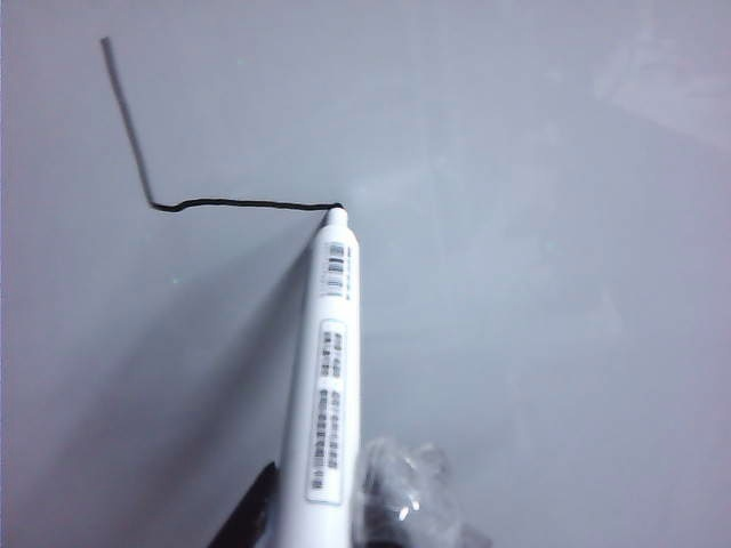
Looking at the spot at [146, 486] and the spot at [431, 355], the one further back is the spot at [146, 486].
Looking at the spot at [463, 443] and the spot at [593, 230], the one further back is the spot at [463, 443].
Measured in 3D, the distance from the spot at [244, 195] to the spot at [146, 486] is 5.8 inches.
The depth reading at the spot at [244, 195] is 6.8 inches.
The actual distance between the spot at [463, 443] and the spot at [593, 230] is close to 4.1 inches.
